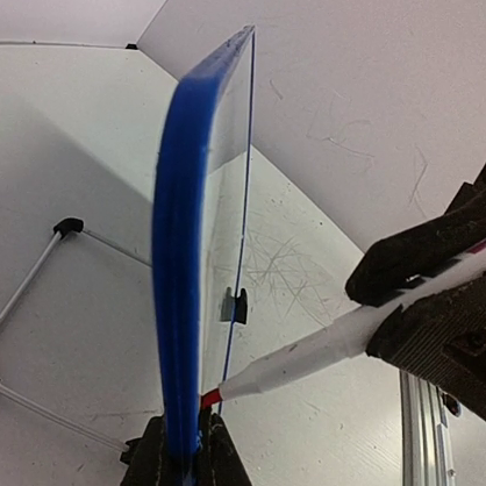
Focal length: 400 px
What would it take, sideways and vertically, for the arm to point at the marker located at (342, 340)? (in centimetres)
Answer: For a straight-on approach to the marker located at (342, 340), shift the end effector 3.2 centimetres to the right and 3.3 centimetres up.
